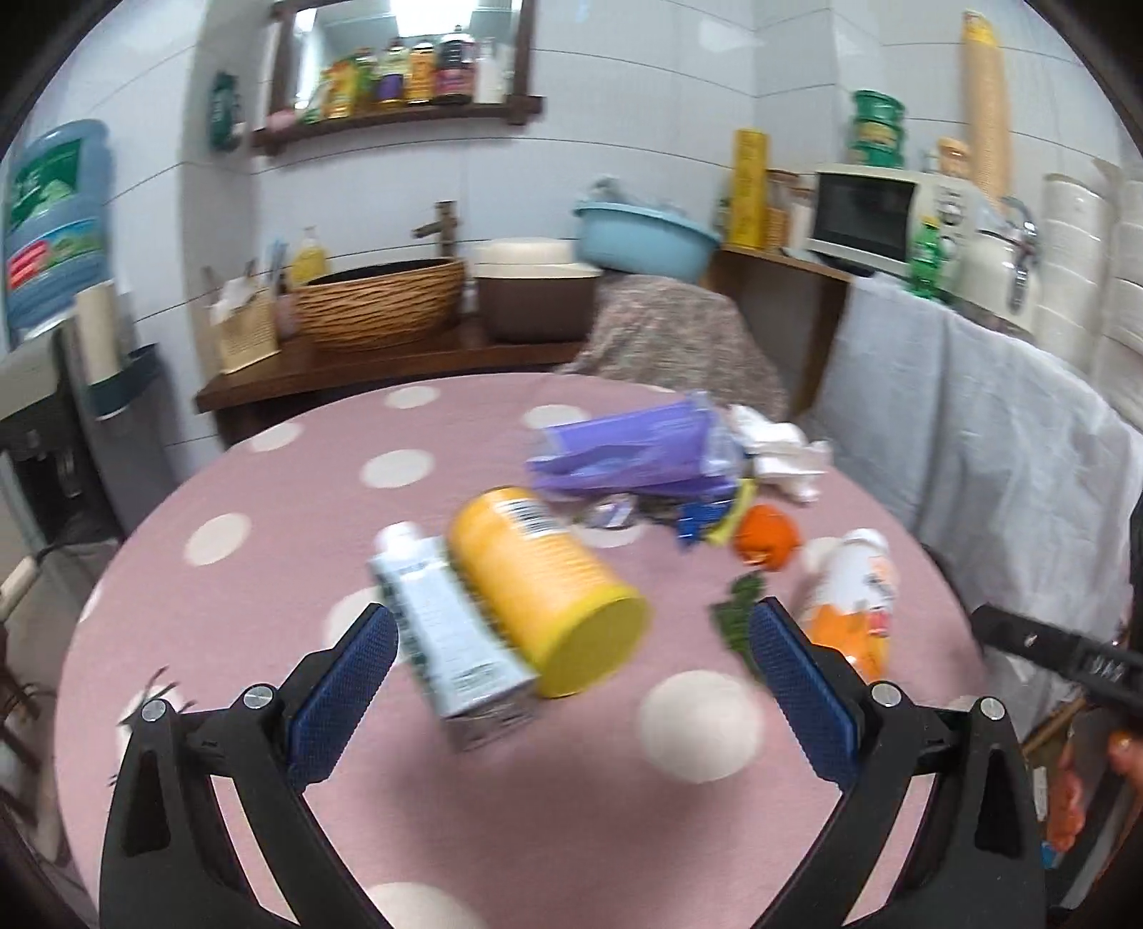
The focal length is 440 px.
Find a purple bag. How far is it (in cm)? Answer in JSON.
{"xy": [627, 451], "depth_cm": 28.2}
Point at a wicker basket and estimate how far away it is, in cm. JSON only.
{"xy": [379, 300], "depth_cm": 66.6}
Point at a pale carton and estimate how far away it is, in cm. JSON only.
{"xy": [446, 635], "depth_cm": 18.9}
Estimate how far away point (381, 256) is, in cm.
95.4
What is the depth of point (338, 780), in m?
0.16
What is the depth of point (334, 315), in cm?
66.0
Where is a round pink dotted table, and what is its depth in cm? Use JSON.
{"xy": [301, 572], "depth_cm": 27.3}
